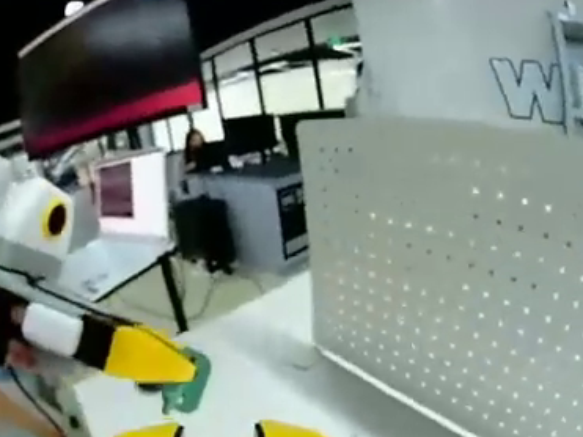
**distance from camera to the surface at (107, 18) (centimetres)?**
Around 56 centimetres.

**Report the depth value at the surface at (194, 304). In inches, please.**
Around 90 inches.

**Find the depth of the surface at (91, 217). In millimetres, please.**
Around 3592 millimetres.

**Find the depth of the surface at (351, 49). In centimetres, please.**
Around 348 centimetres.

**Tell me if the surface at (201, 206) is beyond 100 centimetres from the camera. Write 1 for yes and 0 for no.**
1

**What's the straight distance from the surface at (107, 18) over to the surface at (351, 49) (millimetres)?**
Around 3460 millimetres.

